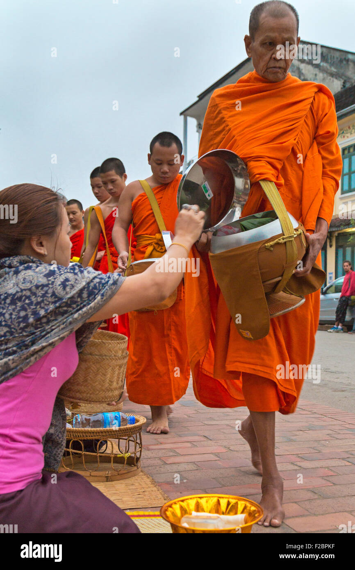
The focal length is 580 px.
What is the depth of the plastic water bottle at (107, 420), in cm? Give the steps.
Endpoints: (72, 422), (135, 418)
Physical span ≈ 39.0 cm
Apparent span = √((135 - 72)² + (422 - 418)²) = 63 px
Depth = focal length · physical span / apparent span = 580 · 39.0 / 63 = 359.0 cm
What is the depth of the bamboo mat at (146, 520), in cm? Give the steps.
Endpoints: (127, 512), (171, 532)
Physical span ≈ 20.2 cm
Apparent span = √((171 - 127)² + (532 - 512)²) = 48 px
Depth = focal length · physical span / apparent span = 580 · 20.2 / 48 = 244.1 cm
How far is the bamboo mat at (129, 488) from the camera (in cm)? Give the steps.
Endpoints: (90, 482), (168, 499)
Physical span ≈ 40.2 cm
Apparent span = √((168 - 90)² + (499 - 482)²) = 80 px
Depth = focal length · physical span / apparent span = 580 · 40.2 / 80 = 291.4 cm
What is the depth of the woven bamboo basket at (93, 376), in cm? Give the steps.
Endpoints: (97, 329), (97, 412)
Physical span ≈ 30.2 cm
Apparent span = 412 - 329 = 83 px
Depth = focal length · physical span / apparent span = 580 · 30.2 / 83 = 211.0 cm
